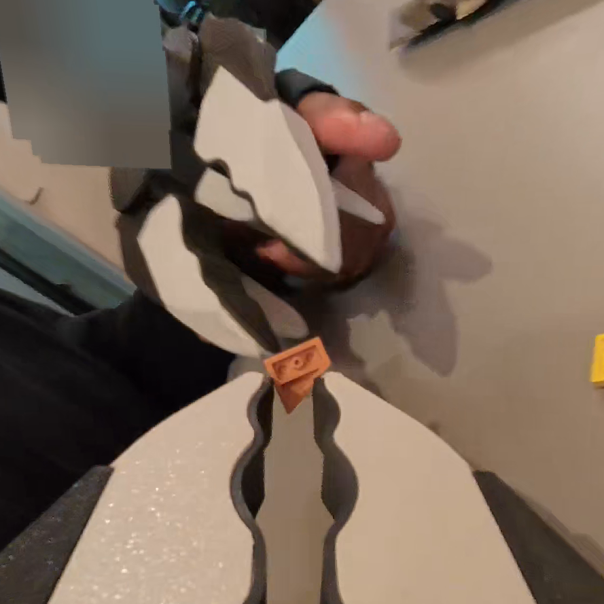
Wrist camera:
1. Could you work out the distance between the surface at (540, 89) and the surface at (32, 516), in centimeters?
31.5 cm
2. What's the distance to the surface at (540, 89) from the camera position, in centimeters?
27.3 cm
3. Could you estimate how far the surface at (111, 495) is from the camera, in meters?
0.083 m
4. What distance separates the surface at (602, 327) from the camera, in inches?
6.7 in
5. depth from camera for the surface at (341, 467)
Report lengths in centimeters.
9.3 cm
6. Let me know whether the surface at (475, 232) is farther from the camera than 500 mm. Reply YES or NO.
NO
